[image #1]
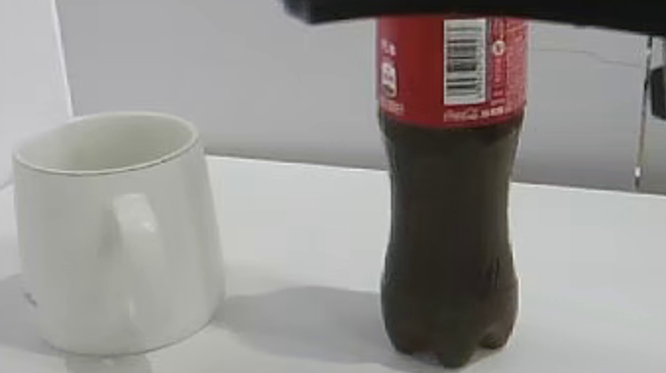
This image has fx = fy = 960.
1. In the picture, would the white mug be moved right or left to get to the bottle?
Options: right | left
right
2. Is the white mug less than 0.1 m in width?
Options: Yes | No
Yes
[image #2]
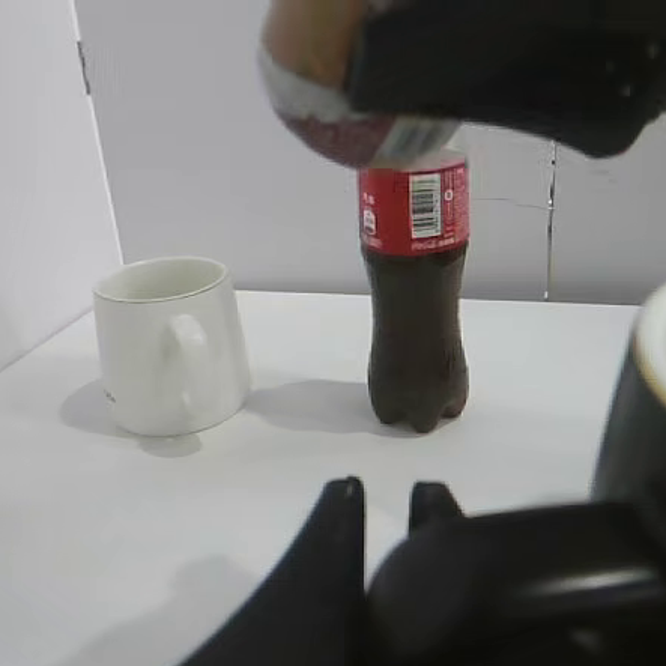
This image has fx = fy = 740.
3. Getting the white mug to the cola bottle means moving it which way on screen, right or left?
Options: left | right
right
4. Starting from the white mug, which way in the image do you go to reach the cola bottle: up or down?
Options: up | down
up
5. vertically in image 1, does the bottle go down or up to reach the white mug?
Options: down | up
down
